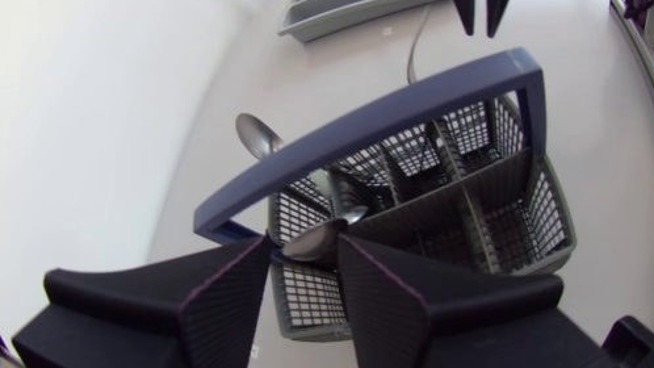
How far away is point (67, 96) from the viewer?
0.41 meters

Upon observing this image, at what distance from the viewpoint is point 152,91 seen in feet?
1.93

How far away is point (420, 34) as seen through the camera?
1.326ft

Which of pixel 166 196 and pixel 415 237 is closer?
pixel 415 237

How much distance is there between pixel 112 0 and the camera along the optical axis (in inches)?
18.06

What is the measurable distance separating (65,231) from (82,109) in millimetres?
256

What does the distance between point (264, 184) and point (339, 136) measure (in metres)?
0.04

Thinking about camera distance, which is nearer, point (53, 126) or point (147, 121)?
point (53, 126)

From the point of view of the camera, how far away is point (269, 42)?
638 mm

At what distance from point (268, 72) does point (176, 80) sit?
0.26m

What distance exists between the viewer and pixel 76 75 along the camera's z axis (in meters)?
0.42

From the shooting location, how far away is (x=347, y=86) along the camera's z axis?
17.52 inches

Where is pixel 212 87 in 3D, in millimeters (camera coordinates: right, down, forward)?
(-300, -252, 710)

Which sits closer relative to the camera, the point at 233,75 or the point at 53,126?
the point at 53,126

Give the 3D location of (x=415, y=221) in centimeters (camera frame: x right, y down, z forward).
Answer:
(7.3, 3.1, 23.8)

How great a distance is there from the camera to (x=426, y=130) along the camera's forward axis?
239 millimetres

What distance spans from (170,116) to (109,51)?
0.22 meters
